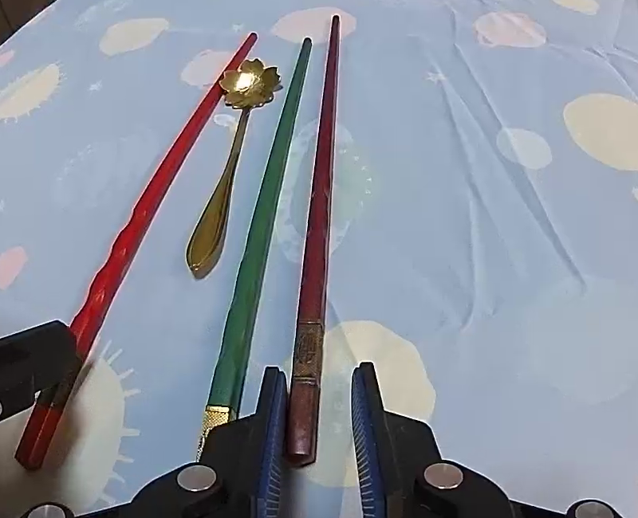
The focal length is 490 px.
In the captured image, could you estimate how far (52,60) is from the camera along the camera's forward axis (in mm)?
293

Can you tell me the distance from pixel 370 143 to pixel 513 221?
0.064 m

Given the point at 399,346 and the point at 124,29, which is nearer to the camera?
the point at 399,346

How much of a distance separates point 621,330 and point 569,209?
0.050 metres

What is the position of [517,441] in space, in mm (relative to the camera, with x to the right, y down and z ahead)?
(50, 47, 113)

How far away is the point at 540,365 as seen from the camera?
125 millimetres

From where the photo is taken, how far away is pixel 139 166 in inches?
7.80

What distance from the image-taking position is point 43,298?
0.159 m

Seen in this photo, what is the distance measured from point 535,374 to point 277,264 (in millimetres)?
85

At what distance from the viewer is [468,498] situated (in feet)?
0.231

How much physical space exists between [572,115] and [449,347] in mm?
130

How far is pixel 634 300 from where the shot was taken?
0.133m

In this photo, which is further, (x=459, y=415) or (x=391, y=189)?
(x=391, y=189)

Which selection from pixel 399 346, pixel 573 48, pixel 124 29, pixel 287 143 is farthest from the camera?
pixel 124 29

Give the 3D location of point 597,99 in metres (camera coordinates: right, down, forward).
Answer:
(0.130, -0.075, 0.197)

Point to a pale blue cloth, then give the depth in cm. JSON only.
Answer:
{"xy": [598, 284], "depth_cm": 13.8}

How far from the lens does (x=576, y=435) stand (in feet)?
0.364

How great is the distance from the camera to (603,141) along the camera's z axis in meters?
0.179
